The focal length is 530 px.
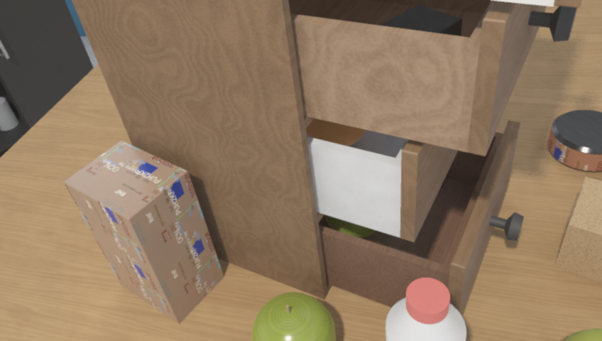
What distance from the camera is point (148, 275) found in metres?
0.493

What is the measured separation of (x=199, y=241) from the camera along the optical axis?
0.516 metres

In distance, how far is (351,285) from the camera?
521mm

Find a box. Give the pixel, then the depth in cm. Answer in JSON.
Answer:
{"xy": [148, 227], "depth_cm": 45.3}

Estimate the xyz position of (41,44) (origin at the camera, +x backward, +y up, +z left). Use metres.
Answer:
(-1.767, 0.421, 0.866)

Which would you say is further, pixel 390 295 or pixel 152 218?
pixel 390 295

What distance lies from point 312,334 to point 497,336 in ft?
0.579

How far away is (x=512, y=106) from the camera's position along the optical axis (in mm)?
737

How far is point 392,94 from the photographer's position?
0.349m

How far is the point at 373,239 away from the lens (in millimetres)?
573

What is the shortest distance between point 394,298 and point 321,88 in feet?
0.749

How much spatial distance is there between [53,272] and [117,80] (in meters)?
0.268

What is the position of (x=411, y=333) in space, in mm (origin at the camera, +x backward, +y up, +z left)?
(-376, -116, -79)

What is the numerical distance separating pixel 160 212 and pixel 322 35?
21.6cm

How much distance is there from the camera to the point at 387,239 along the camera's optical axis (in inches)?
22.45

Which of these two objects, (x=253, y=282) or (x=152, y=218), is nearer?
(x=152, y=218)

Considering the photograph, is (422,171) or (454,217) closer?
(422,171)

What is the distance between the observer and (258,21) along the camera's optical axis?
13.63 inches
